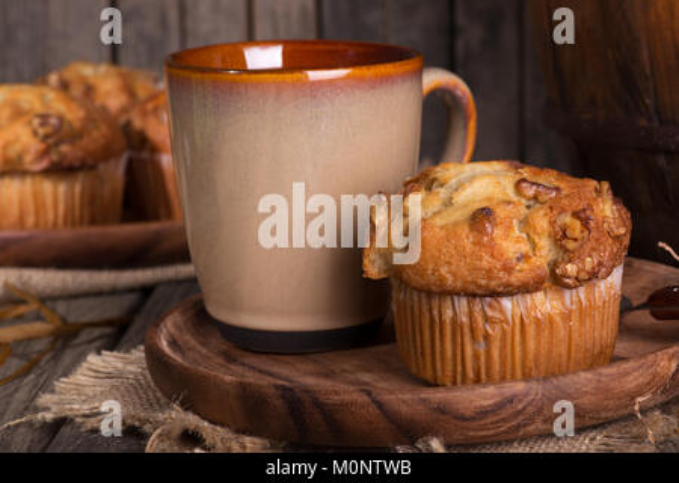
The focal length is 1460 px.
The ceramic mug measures 9.7cm across.
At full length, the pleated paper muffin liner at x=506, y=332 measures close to 6.8cm.
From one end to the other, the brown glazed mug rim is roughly 8.9cm.
